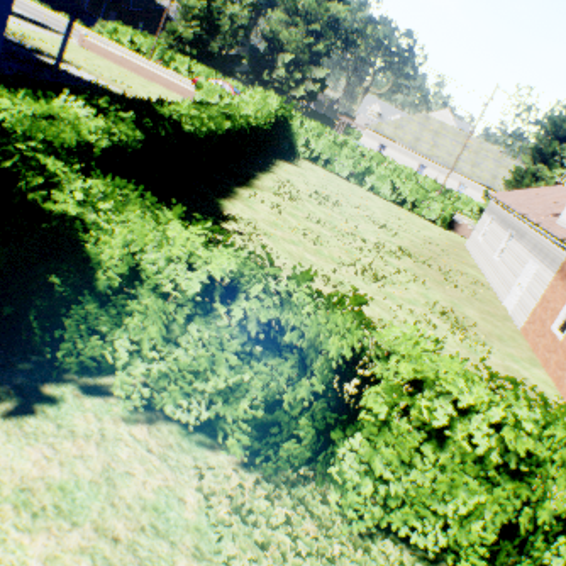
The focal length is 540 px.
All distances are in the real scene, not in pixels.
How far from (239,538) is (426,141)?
198 ft

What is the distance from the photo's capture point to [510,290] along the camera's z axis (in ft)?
71.4

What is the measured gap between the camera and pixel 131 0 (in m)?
69.8

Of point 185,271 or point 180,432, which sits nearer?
point 185,271

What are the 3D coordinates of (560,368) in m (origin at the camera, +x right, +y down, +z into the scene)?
(7.88, 2.36, 15.20)

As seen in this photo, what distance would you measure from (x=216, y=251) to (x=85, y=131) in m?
4.47

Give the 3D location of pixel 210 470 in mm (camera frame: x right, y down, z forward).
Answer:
(-803, 2102, 6409)

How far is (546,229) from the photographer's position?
804 inches

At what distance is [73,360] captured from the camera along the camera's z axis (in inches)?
256

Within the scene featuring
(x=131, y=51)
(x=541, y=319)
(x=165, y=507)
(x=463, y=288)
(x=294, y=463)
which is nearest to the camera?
(x=165, y=507)

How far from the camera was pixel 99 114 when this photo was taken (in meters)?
10.6

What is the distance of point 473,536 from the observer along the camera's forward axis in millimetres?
6082

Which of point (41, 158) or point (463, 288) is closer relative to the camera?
point (41, 158)

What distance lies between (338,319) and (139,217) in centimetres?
249

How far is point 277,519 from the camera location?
6.17 metres

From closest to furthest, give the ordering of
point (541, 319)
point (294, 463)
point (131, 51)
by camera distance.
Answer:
point (294, 463) < point (541, 319) < point (131, 51)

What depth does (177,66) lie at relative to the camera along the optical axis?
53746 millimetres

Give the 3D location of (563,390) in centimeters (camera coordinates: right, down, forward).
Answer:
(760, 284, 1452)

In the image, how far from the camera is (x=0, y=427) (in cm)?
568

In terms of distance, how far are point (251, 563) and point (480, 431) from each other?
2620 mm

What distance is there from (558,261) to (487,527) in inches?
585

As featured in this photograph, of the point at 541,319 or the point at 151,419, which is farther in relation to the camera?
the point at 541,319

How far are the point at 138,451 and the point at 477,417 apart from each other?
3678 millimetres
